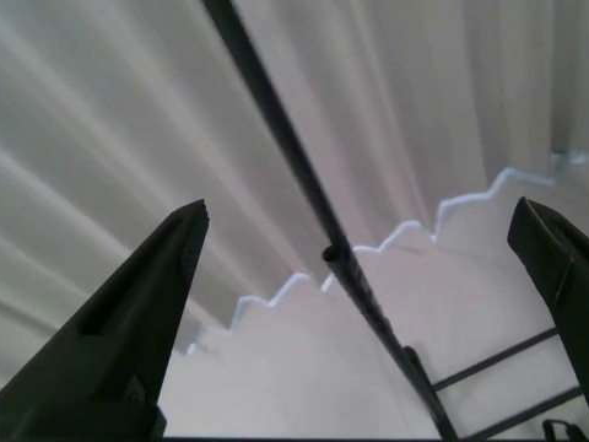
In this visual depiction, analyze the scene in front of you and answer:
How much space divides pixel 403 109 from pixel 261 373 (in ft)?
2.924

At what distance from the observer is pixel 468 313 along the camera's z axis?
3.571 feet

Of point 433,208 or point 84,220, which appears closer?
point 84,220

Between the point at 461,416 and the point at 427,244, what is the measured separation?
1.771 ft

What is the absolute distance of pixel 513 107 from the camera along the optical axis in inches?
43.77

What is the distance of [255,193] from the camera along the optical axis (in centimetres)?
113.2

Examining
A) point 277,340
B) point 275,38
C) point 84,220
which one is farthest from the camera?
point 277,340

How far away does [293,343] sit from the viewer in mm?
1275

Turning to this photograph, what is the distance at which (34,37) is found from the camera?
0.789 m

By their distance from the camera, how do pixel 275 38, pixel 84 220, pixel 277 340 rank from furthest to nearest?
pixel 277 340 > pixel 84 220 > pixel 275 38

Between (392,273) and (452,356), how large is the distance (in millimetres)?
334

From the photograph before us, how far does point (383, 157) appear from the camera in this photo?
3.810 ft

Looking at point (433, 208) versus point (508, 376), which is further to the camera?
point (433, 208)

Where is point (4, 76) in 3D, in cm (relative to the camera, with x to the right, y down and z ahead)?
(-56.6, -28.3, 82.5)

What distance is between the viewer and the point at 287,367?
1.224 m

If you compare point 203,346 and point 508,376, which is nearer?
point 508,376

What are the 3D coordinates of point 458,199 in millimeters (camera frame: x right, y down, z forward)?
(571, -74, 1339)

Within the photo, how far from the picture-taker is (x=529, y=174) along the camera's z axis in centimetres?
126.8

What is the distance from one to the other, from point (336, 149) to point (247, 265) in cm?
49.2

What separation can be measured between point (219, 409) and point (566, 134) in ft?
4.587

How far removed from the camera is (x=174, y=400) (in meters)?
1.313

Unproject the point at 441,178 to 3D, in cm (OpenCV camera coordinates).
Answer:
(48.0, -13.7, 126.1)

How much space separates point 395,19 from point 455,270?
737 mm
